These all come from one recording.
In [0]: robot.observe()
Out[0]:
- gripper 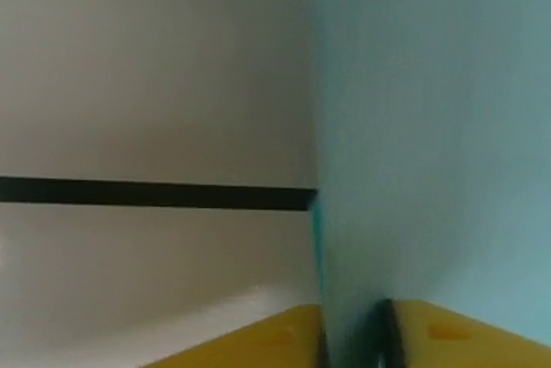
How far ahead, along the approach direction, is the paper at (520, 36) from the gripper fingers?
Something like 0.032 metres.
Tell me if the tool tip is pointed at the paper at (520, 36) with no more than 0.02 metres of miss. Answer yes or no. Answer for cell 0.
no
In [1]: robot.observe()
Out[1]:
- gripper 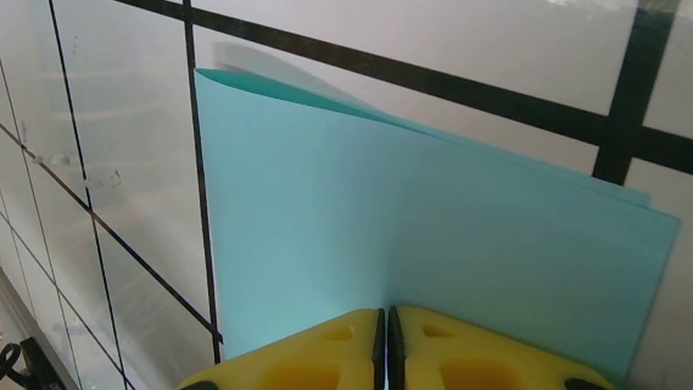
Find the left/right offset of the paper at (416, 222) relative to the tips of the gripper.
Should be 0.004 metres to the right.
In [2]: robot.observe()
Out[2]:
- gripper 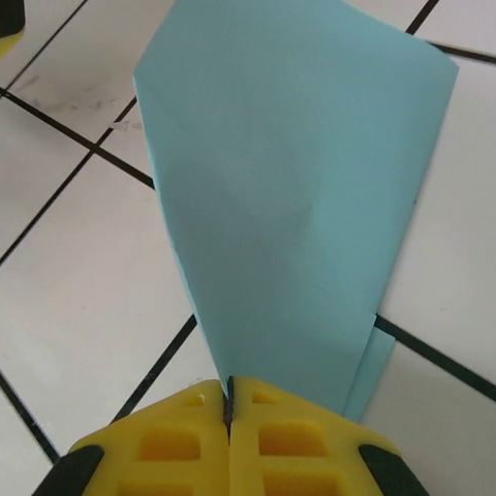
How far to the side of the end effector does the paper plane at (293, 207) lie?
Probably 0.022 metres to the right.
